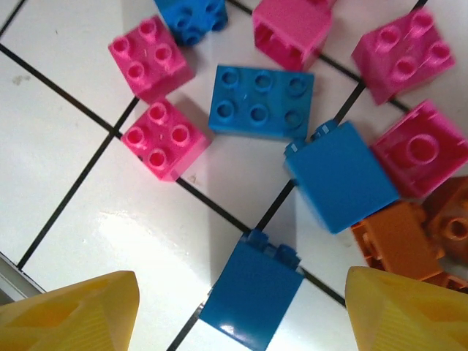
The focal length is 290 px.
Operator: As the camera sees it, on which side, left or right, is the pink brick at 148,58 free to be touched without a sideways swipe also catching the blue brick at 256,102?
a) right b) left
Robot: b)
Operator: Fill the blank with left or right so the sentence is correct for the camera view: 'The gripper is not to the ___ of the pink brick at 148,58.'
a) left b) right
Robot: a)
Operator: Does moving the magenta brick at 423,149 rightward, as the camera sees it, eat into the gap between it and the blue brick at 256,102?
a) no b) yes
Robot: a)
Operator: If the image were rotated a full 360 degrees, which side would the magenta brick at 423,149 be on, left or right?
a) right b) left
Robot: a)
